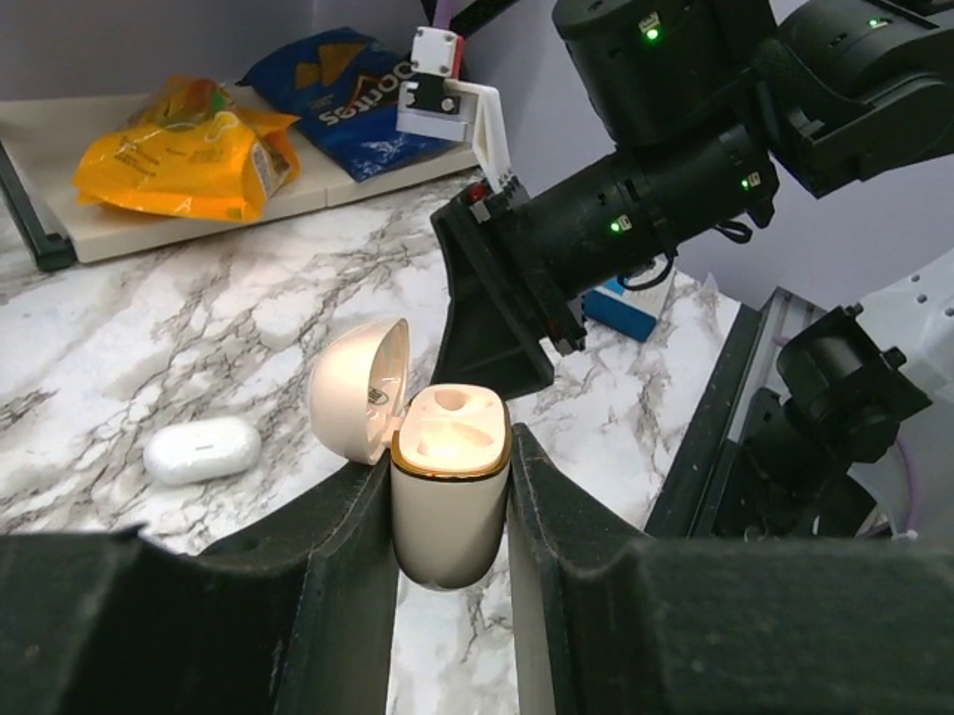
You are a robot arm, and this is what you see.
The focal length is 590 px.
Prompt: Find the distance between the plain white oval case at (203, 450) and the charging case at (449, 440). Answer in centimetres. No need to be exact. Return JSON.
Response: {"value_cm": 30}

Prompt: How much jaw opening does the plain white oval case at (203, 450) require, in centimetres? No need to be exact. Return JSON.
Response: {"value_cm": 4}

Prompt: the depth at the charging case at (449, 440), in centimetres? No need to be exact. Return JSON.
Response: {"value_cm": 11}

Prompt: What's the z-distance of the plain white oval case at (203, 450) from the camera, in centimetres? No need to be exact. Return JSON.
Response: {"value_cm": 35}

